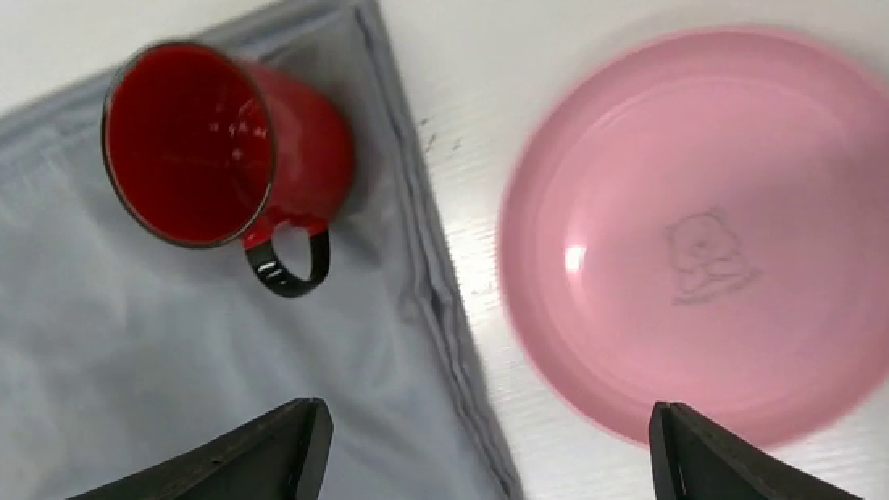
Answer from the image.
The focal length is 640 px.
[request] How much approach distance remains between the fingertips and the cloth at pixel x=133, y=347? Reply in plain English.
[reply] The cloth: 16.7 centimeters.
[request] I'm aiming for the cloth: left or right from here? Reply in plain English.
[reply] Going by the photo, left.
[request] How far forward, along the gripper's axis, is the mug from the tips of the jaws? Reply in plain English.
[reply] About 22.1 centimeters along the axis.
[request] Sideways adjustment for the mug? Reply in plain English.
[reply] It's 15.5 centimeters to the left.
